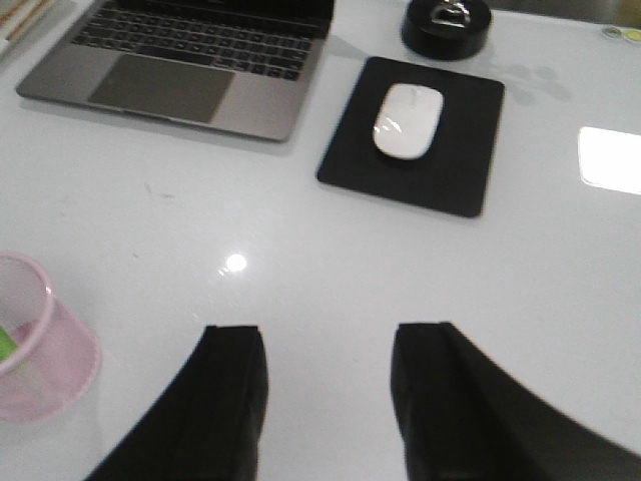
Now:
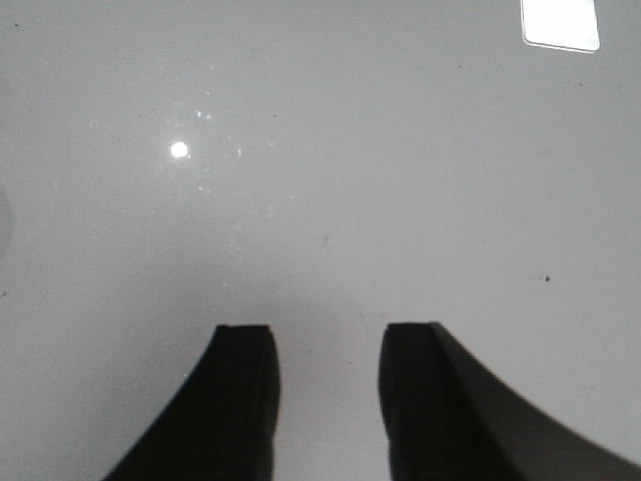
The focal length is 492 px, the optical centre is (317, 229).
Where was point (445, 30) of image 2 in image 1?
[528, 278]
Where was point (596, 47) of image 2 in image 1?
out of view
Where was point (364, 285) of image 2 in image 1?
out of view
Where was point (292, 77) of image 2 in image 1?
[379, 320]
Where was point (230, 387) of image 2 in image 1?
on the gripper
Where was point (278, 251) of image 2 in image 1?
out of view
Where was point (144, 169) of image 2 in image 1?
hidden
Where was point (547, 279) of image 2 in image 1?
out of view
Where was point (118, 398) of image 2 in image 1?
out of view
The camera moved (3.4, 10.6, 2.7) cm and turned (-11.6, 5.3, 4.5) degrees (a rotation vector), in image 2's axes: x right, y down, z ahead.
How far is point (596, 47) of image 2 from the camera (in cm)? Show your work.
Same point in image 1: out of view, so can't triangulate
Depth by eye ≈ 41.8 cm
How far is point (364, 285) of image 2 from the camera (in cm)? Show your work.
Same point in image 1: out of view, so can't triangulate
Depth by eye ≈ 32.3 cm
